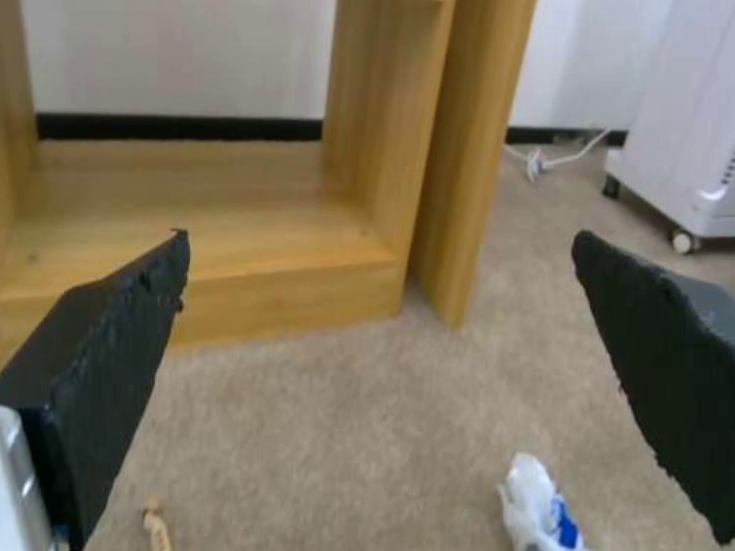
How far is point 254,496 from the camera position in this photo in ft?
1.85

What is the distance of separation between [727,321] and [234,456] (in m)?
0.58

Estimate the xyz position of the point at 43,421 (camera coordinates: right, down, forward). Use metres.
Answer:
(-0.050, 0.017, 0.071)

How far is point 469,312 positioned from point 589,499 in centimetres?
32.0

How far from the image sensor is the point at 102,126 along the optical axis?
1078 millimetres

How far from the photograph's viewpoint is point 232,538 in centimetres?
52.3

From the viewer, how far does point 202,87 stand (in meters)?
1.14

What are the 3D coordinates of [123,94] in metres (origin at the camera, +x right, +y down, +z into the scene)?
(-0.579, -0.320, 1.074)

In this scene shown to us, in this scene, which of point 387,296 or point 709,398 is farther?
point 387,296

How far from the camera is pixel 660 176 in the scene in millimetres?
1183

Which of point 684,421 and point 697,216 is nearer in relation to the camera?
point 684,421

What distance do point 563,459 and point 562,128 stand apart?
3.908 feet

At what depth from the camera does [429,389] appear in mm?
737

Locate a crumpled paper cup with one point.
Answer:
[538, 510]

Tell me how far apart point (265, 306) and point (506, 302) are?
19.19 inches

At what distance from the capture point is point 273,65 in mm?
1190

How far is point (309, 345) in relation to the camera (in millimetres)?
758

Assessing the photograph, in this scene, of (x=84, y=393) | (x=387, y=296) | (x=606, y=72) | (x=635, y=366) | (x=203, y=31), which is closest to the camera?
(x=84, y=393)
